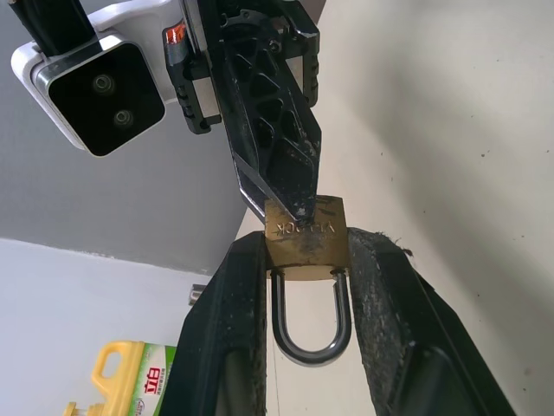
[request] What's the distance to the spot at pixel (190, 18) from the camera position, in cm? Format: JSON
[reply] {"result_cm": 11.7}
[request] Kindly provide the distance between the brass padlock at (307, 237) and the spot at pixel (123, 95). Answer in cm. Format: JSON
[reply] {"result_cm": 10.5}
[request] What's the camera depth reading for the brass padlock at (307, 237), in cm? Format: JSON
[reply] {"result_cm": 9.3}
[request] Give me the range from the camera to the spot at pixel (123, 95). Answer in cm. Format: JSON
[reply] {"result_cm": 14.4}
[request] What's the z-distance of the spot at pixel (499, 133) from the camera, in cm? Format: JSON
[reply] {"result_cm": 16.4}
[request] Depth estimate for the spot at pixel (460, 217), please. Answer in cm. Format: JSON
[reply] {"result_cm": 17.5}
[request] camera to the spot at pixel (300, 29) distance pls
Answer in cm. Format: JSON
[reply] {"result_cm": 12.8}
